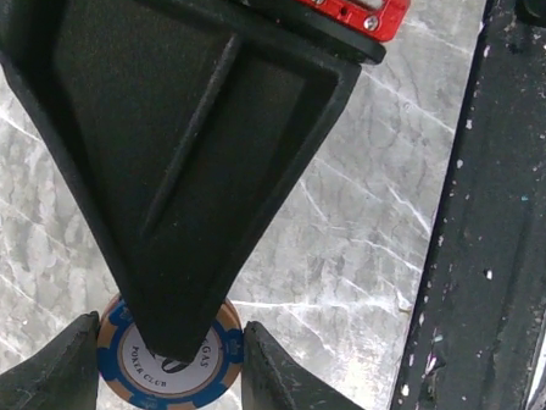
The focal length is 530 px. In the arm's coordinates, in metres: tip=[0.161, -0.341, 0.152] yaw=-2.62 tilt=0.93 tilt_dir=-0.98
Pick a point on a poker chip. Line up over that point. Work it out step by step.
Poker chip: pixel (163, 386)
Going straight down, the gripper lands at: (174, 329)
Offset right in the image: about -0.001 m
Offset up in the image: about -0.014 m
Image right, in the arm's axes = (cos(yaw), sin(yaw)) = (cos(-2.62), sin(-2.62)) = (-0.867, -0.498)
Image up, in the arm's axes = (-sin(yaw), cos(yaw)) = (0.498, -0.867)
Move = offset right * image right + offset up * image up = -0.001 * (-0.867, -0.498) + (-0.014) * (0.498, -0.867) = (-0.006, 0.013) m
Goal = tip + move = (0.161, -0.341) + (-0.006, 0.013) = (0.155, -0.328) m
Length of the move = sqrt((-0.006)^2 + 0.013^2) = 0.014 m
Already lined up (within 0.02 m)? 0.014 < 0.02, so yes
